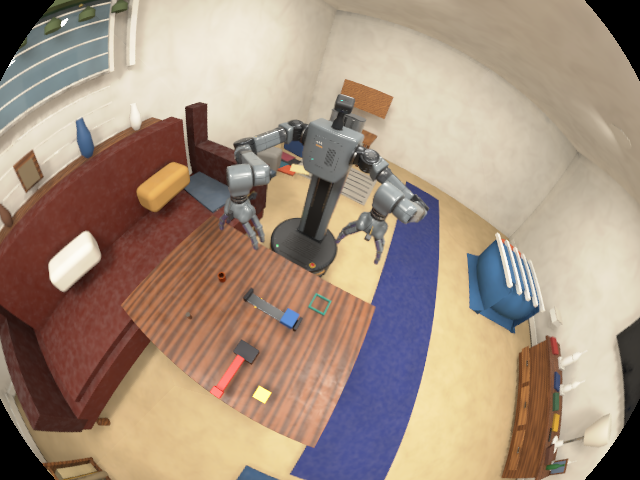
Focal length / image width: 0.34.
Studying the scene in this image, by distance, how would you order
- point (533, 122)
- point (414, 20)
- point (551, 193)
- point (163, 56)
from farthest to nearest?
point (551, 193) > point (533, 122) > point (414, 20) > point (163, 56)

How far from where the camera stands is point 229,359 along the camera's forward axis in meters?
0.681

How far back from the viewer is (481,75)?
2144 mm

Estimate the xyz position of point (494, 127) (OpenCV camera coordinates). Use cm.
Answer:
(315.9, -203.6, 260.6)

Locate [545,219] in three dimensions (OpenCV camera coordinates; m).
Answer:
(4.461, -0.406, 2.559)

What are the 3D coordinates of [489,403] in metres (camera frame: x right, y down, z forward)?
(1.848, 1.782, 1.326)

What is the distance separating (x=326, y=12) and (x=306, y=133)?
3.479 meters

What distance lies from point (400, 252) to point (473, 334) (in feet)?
4.491

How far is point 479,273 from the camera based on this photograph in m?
2.265

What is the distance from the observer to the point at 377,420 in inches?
47.16

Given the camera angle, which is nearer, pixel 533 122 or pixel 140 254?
pixel 140 254

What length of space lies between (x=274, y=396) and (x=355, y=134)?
1.274 meters

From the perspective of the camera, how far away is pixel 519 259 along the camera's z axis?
207.9cm

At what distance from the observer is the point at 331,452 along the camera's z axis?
98.6cm

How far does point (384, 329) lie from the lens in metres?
1.738

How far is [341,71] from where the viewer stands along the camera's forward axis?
3228 mm

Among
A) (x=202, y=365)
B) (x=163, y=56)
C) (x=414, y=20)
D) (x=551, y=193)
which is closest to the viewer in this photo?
(x=202, y=365)

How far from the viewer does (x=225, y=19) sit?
1168mm

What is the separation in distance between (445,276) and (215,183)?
9.035ft

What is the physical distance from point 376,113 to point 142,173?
3529 mm

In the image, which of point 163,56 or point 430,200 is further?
point 430,200

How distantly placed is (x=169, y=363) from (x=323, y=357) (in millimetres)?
1258

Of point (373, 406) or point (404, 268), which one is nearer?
point (373, 406)
